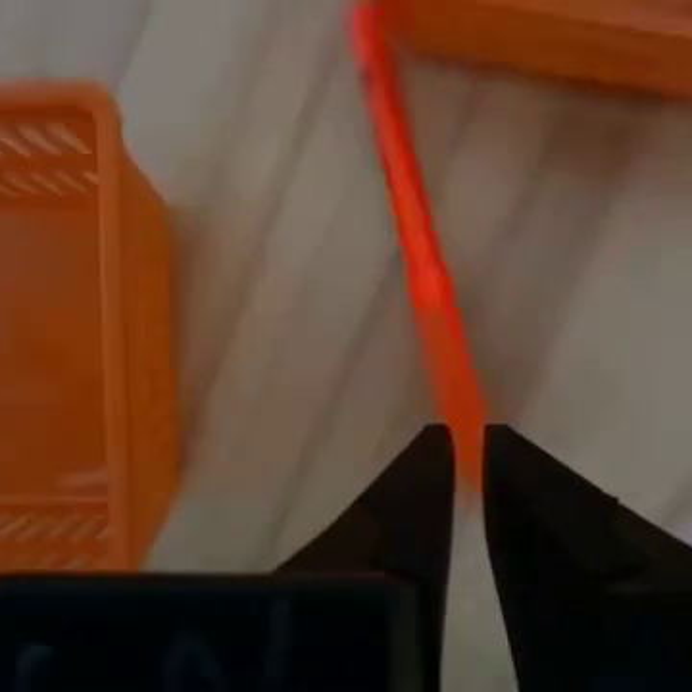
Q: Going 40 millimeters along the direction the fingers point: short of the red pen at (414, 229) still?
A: yes
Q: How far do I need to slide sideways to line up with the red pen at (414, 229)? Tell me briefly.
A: Something like 12 millimeters to the left.
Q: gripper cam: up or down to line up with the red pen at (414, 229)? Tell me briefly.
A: Head up to aim at the red pen at (414, 229).
